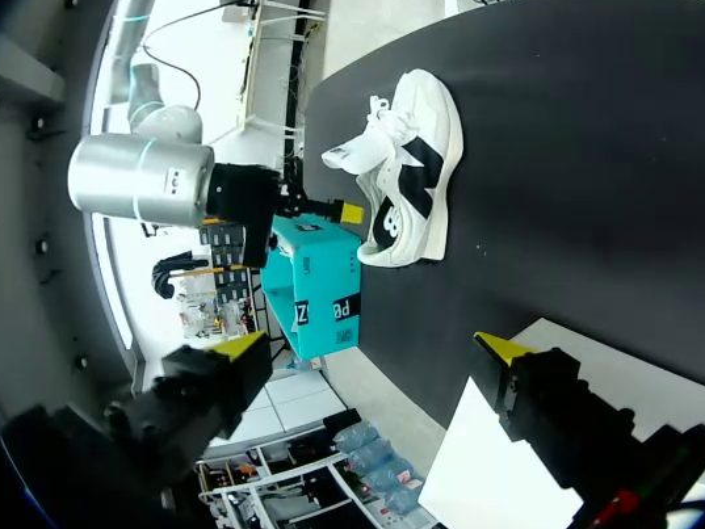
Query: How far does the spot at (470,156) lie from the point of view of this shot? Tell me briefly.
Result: Around 32.0 cm.
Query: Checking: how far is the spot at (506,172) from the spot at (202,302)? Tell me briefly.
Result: Approximately 373.4 cm.
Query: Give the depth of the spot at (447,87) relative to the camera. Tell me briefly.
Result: Roughly 32.1 cm from the viewpoint.
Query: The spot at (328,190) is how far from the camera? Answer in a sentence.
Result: It's roughly 71.2 cm from the lens.
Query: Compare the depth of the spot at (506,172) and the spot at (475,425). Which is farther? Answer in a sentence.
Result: My answer is the spot at (506,172).
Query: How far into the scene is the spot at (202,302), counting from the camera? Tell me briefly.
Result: Looks like 325.7 cm.
